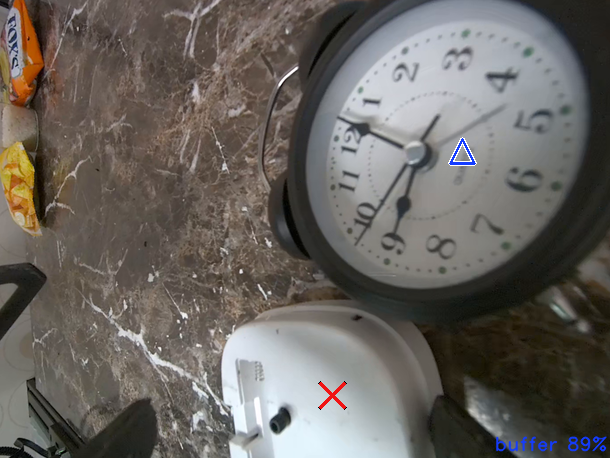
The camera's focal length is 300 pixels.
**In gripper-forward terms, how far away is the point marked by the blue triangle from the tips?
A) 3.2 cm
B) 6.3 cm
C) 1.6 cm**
C)

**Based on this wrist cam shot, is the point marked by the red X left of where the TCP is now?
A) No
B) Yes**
A)

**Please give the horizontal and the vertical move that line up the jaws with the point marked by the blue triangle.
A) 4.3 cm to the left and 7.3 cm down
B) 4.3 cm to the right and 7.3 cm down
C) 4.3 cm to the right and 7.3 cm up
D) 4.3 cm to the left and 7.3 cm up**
C)

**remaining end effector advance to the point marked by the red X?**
0.7 cm

